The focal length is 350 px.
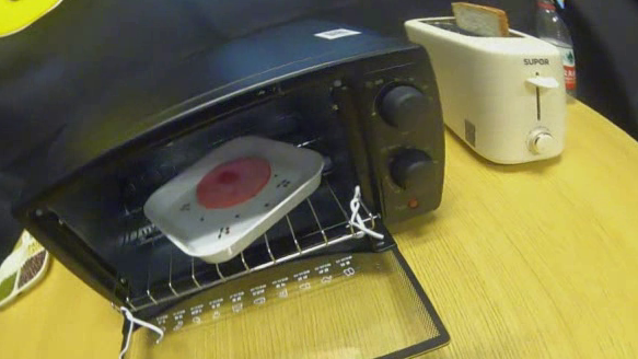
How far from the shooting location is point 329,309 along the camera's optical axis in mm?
262

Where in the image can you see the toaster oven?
(244, 165)

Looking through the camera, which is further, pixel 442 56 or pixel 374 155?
pixel 442 56

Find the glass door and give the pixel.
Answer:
(289, 328)

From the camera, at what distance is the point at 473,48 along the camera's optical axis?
1.021 feet

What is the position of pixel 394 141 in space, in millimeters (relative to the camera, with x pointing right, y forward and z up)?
(57, 262, 35)

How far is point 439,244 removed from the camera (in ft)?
1.018

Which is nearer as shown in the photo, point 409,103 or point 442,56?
point 409,103

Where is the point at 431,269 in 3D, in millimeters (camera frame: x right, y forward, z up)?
(100, 284, -81)

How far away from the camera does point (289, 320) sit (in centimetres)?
25.8

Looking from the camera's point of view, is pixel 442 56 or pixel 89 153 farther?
pixel 442 56

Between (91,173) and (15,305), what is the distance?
16.07 inches

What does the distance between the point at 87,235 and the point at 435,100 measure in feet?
1.016

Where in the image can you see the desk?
(508,308)

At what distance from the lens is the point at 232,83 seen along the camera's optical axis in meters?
0.228

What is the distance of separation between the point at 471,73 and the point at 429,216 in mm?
184

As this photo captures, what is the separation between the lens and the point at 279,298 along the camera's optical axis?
280 millimetres

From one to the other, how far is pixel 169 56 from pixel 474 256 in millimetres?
612

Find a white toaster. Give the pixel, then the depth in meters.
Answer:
(496,94), 0.326 meters

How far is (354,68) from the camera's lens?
229 millimetres

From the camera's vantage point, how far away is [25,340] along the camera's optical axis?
287 millimetres
